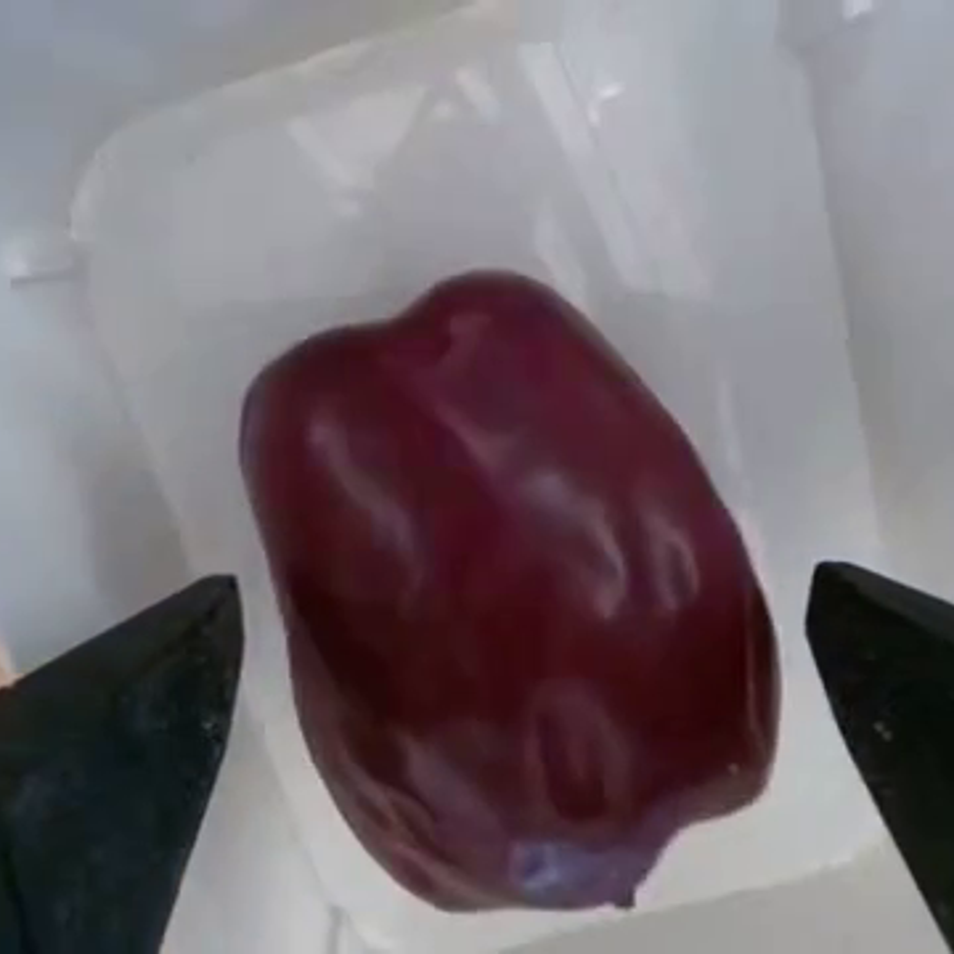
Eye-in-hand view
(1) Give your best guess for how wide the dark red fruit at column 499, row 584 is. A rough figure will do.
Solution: 0.06 metres
